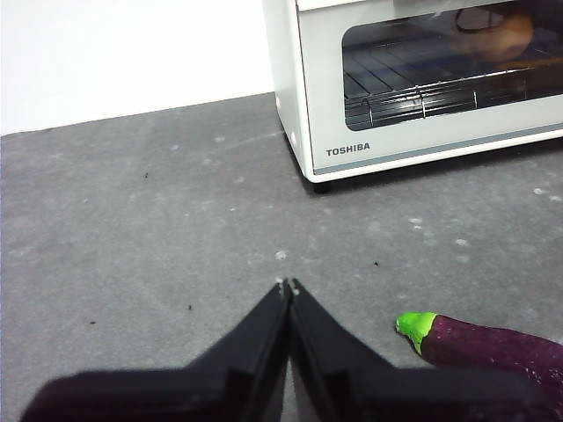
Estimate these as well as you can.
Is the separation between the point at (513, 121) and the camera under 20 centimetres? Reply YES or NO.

NO

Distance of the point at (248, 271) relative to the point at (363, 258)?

About 9.5 centimetres.

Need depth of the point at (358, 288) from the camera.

Approximately 29.7 centimetres.

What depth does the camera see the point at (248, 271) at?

33.0 centimetres.

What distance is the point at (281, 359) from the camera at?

It's 10.5 centimetres away.

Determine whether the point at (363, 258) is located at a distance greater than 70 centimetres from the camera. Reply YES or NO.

NO

